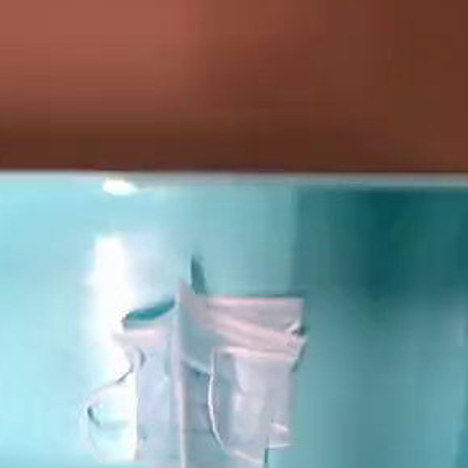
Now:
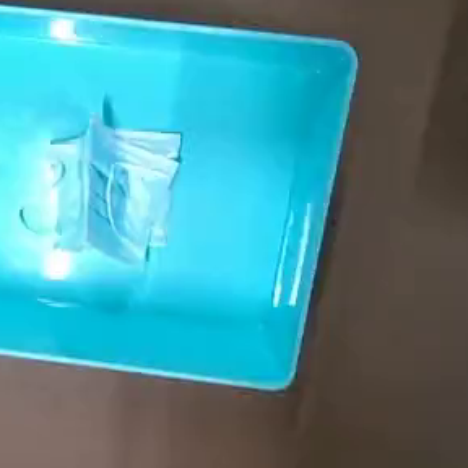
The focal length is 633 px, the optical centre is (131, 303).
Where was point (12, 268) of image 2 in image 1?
out of view
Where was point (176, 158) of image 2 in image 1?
[300, 331]
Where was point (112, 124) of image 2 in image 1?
[206, 290]
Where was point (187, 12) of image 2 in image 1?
[304, 135]
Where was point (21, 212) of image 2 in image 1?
[90, 409]
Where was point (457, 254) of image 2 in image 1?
out of view
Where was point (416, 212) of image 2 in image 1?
out of view
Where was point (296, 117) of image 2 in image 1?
out of view
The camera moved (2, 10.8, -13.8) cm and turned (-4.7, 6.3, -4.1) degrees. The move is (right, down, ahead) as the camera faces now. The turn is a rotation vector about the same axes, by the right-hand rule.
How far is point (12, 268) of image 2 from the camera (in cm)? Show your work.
Same point in image 1: out of view, so can't triangulate
Depth ≈ 55.2 cm
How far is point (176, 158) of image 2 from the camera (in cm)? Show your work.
Same point in image 1: (300, 331)
Lens distortion: small
With the camera's turn undone = (300, 331) rotated by (4.7, -6.3, 4.1) degrees = (227, 288)
Shift in y = 288 − 158 = 130 px
Pixels from centre = 288 − 303 = -15 px
Depth = (focal length × move down − pixels from centre × move ahead) / shift = (633 × 10.8 − (-15) × (-13.8)) / 130 = (6836.4 − 207) / 130 = 6629.4 / 130 = 51.0 cm
